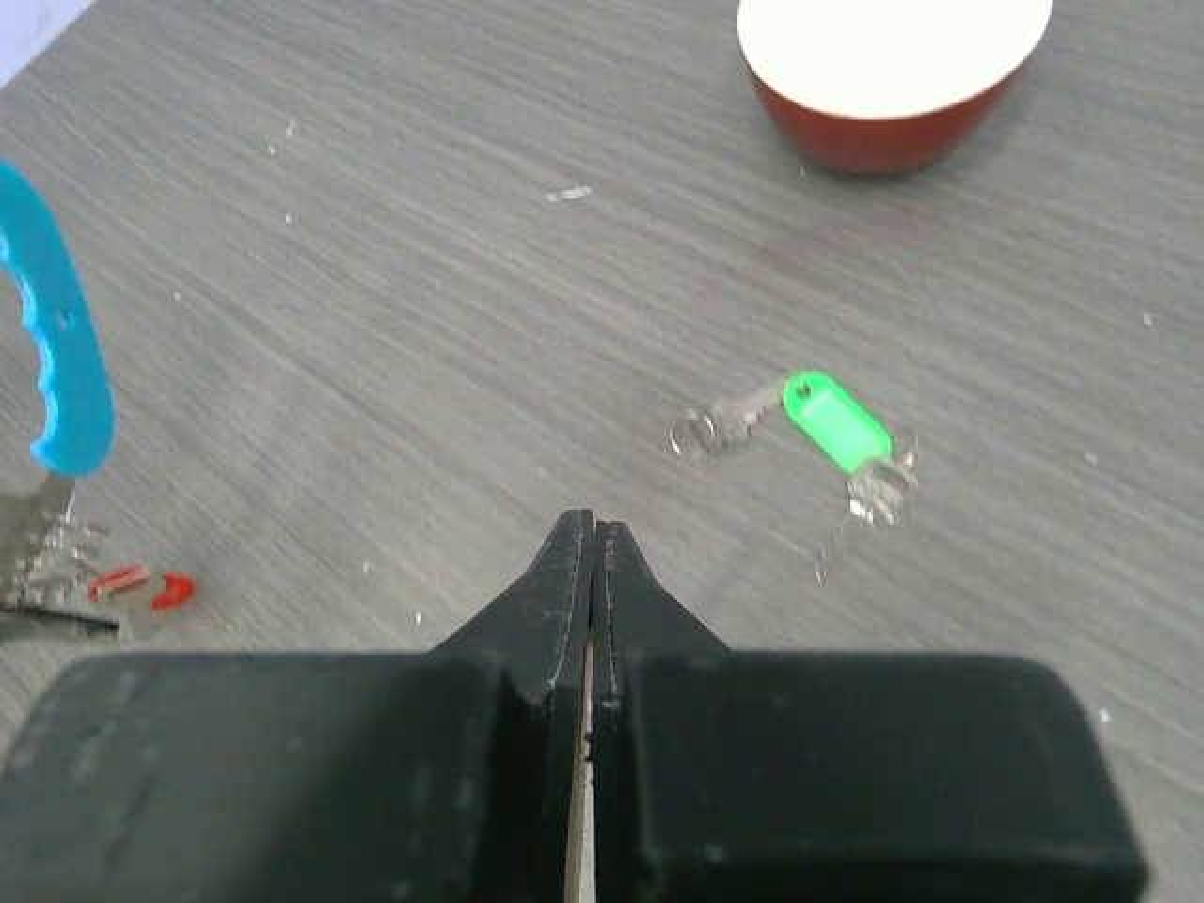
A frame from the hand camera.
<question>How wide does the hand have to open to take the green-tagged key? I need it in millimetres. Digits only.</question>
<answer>22</answer>
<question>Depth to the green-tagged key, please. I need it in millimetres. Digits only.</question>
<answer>291</answer>
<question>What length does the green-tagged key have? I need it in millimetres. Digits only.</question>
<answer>44</answer>
